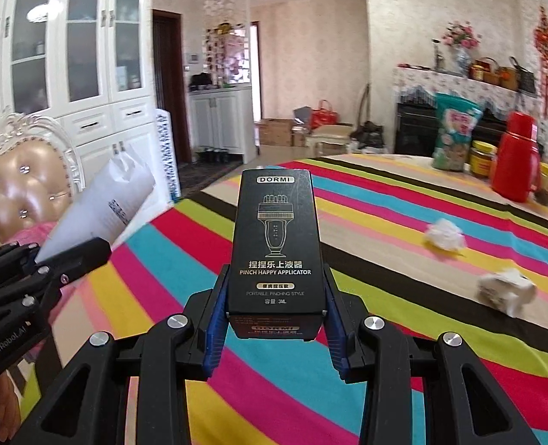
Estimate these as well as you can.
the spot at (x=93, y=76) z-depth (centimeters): 117.4
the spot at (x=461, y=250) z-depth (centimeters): 34.7
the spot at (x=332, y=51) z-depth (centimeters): 328.0
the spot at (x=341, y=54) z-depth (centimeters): 324.9
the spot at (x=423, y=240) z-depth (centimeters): 38.3
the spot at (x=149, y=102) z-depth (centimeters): 168.5
